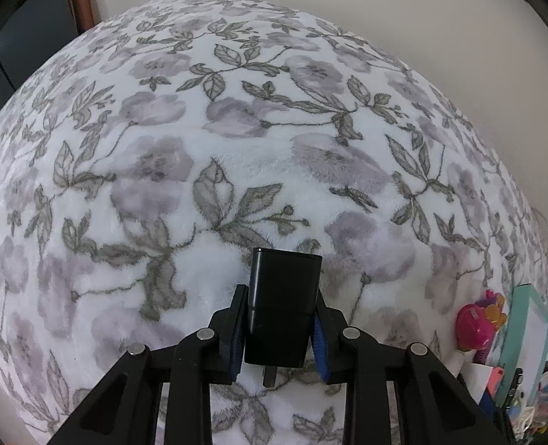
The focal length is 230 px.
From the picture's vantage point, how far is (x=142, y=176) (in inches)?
5.36

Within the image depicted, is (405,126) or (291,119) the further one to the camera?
(405,126)

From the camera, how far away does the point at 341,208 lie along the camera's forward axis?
149 mm

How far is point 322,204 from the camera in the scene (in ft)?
0.485

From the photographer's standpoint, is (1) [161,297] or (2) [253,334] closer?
(2) [253,334]

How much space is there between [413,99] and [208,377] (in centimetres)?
32.8

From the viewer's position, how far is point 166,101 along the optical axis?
162 mm

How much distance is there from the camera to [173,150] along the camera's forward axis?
145 millimetres

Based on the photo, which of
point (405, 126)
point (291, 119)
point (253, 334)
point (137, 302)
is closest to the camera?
point (253, 334)

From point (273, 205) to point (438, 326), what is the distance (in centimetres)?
16.1

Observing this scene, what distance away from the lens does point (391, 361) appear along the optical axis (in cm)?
6.1

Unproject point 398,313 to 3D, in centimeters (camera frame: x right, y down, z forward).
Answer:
(8.6, 6.2, 13.3)

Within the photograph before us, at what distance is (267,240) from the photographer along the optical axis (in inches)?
5.32

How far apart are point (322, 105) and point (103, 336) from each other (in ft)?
0.804

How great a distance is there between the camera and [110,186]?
131 millimetres

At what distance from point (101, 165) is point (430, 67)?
458 mm

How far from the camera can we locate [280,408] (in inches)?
4.06

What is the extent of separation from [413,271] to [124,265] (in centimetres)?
19.6

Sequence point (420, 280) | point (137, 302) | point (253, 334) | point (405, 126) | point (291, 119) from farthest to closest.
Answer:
1. point (405, 126)
2. point (291, 119)
3. point (420, 280)
4. point (137, 302)
5. point (253, 334)

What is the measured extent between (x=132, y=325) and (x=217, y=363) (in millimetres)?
80

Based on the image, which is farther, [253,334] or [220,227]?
[220,227]

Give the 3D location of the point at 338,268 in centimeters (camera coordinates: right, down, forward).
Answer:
(4.1, 2.9, 13.7)

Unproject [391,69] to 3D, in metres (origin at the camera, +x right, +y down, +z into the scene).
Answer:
(0.165, -0.220, 0.238)
